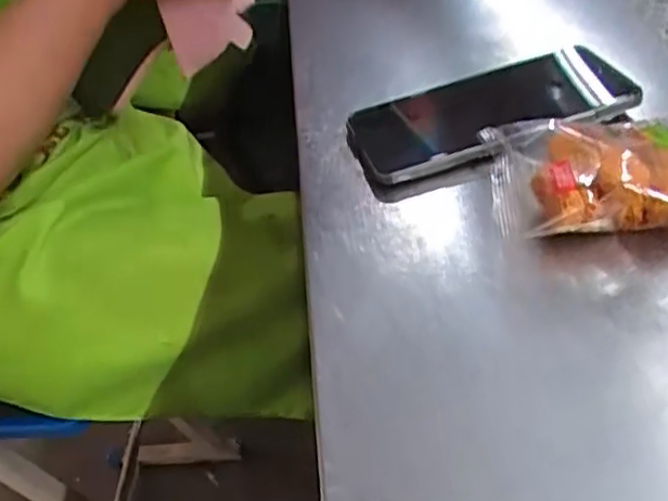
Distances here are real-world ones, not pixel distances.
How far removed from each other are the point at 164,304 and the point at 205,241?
0.063 meters

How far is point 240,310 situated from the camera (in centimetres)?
55.5

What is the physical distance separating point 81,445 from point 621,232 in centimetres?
109.4

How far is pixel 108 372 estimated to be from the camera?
542 mm

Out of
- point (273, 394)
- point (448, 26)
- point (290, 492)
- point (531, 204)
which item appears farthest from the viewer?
point (290, 492)

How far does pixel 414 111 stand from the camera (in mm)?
443

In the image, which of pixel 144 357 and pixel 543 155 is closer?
pixel 543 155

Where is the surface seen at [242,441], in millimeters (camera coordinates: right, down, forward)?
(-157, 326, 1182)

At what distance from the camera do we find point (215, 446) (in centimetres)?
119.6

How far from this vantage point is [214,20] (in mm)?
612

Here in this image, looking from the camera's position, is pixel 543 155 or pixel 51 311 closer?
pixel 543 155

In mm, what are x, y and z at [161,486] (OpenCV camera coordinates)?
(-287, 391, 1147)

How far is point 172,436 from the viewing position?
1205mm

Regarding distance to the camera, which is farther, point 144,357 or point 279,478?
point 279,478

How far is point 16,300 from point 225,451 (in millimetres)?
731

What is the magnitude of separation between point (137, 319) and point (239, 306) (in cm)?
8.0

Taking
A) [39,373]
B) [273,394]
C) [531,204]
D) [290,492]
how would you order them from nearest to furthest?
[531,204], [39,373], [273,394], [290,492]

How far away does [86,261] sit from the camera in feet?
1.851

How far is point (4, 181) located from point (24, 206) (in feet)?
0.119

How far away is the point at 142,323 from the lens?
54.2cm

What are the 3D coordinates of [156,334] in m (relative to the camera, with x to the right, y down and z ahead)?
(-0.138, 0.066, 0.539)

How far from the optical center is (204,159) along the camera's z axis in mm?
755

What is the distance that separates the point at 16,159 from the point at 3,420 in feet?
0.817
